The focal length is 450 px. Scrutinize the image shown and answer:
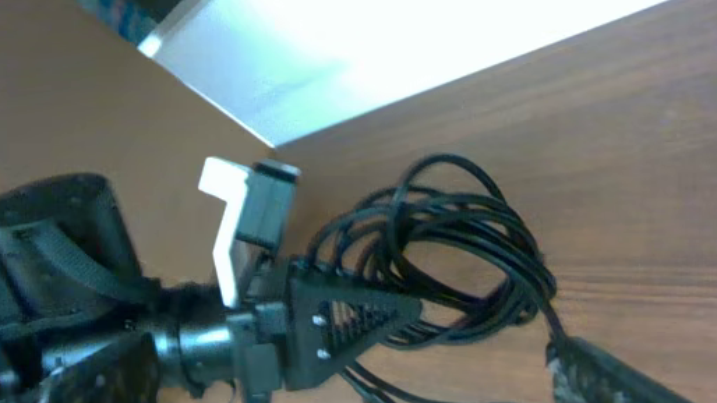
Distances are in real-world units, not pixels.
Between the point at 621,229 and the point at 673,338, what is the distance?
118mm

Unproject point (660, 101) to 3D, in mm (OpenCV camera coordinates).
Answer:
(344, -115, 507)

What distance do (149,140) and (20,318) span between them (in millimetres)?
851

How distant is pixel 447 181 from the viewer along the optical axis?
0.679 metres

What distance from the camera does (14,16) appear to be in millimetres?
835

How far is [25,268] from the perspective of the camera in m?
0.203

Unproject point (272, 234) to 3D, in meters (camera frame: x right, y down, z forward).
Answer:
(-0.045, 0.017, 0.238)

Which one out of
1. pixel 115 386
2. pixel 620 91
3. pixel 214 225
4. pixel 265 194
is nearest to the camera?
pixel 115 386

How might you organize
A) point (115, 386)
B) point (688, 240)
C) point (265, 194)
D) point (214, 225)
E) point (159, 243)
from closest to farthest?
point (115, 386) < point (265, 194) < point (688, 240) < point (159, 243) < point (214, 225)

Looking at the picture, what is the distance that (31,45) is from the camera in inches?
33.53

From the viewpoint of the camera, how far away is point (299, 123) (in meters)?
1.072

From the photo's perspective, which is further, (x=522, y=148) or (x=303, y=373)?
(x=522, y=148)

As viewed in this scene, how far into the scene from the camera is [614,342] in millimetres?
414

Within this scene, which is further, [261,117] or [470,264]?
[261,117]

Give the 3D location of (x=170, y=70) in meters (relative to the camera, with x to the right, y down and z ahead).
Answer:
(-0.433, -0.303, 1.036)

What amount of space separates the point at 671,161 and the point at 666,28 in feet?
0.671

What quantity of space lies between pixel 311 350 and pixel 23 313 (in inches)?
5.54

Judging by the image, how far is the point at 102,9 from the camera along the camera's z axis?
956 mm

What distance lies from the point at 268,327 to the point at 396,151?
61.3cm

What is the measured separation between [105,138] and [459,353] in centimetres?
82.0

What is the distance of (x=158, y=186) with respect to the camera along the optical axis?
99.4 cm

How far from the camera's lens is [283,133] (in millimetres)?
1129

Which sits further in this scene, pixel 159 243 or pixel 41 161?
pixel 159 243
